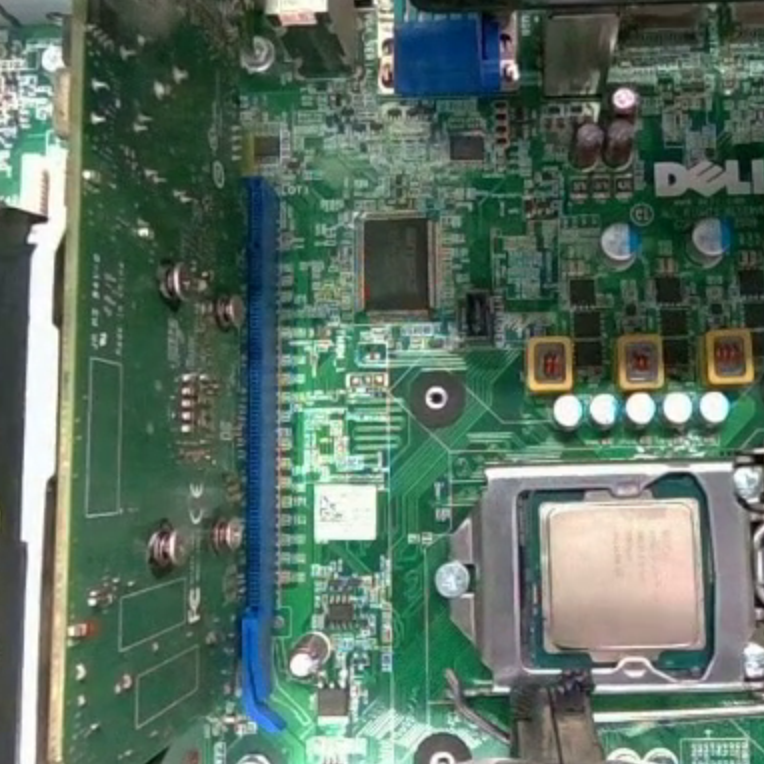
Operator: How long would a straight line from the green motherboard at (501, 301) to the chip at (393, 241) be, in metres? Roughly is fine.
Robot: The Euclidean distance from the green motherboard at (501, 301) to the chip at (393, 241) measures 0.03 m.
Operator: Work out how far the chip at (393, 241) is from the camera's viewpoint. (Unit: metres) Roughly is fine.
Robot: Relative to the camera, the chip at (393, 241) sits at a depth of 0.17 m.
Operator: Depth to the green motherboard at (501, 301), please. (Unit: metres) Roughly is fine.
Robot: The depth of the green motherboard at (501, 301) is 0.17 m.
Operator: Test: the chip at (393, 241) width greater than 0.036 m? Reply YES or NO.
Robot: NO
